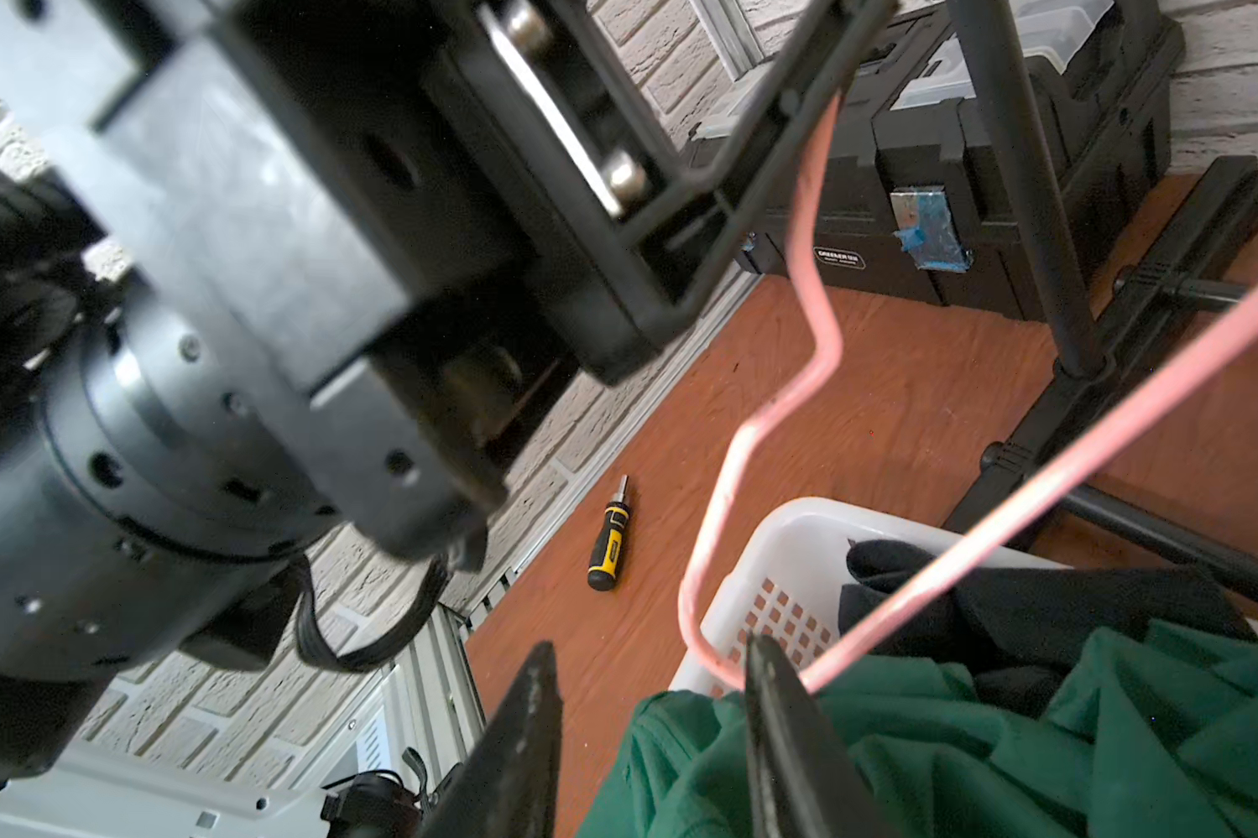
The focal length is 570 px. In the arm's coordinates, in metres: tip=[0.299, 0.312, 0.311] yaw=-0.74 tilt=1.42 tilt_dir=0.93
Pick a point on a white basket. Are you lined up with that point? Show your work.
White basket: at (778, 595)
Spot straight below the gripper: (661, 672)
Gap right in the image ≈ -0.066 m (measured parallel to the ground, though from here the point appears right of the landing spot)
Gap up in the image ≈ 0.147 m
Image right, in the arm's axes = (cos(yaw), sin(yaw)) = (cos(-0.74), sin(-0.74)) = (0.738, -0.674)
Image up, in the arm's axes = (-sin(yaw), cos(yaw)) = (0.674, 0.738)
Move = gap right × image right + gap up × image up = -0.066 × (0.738, -0.674) + 0.147 × (0.674, 0.738) = (0.050, 0.153) m
Goal = tip + move = (0.299, 0.312) + (0.050, 0.153) = (0.349, 0.465) m
Length of the move = √(0.050² + 0.153²) = 0.161 m
Lined up (within 0.02 m)? 0.161 ≥ 0.02, so no
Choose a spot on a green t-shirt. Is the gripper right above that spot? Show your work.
Green t-shirt: at (1203, 745)
Spot straight below the gripper: (661, 672)
Gap right in the image ≈ 0.082 m
Gap up in the image ≈ 0.020 m (measured parallel to the ground, though from here the point appears below the landing spot)
Image right, in the arm's axes = (cos(yaw), sin(yaw)) = (cos(-0.74), sin(-0.74)) = (0.738, -0.674)
Image up, in the arm's axes = (-sin(yaw), cos(yaw)) = (0.674, 0.738)
Move = gap right × image right + gap up × image up = 0.082 × (0.738, -0.674) + 0.020 × (0.674, 0.738) = (0.074, -0.041) m
Goal = tip + move = (0.299, 0.312) + (0.074, -0.041) = (0.373, 0.271) m
Length of the move = √(0.074² + (-0.041)²) = 0.085 m
Lined up (within 0.02 m)? 0.085 ≥ 0.02, so no
